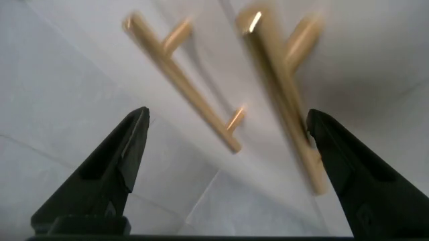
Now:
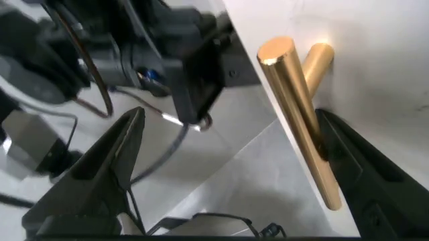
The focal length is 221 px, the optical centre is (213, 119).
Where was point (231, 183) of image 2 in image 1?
out of view
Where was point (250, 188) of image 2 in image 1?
out of view
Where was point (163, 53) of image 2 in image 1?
out of view
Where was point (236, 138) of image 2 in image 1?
[182, 204]
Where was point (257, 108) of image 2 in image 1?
[194, 168]
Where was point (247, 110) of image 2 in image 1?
[184, 173]
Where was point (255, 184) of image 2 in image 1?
out of view
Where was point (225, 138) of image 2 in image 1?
[169, 209]
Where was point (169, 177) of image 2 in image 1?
out of view
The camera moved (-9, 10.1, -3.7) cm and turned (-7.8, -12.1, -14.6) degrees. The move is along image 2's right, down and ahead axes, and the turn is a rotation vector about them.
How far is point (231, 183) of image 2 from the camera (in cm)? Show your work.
Match in image 1: out of view, so can't triangulate
Depth by eye ≈ 86.0 cm
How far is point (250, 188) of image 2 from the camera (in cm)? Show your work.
Match in image 1: out of view, so can't triangulate
Depth by eye ≈ 80.8 cm
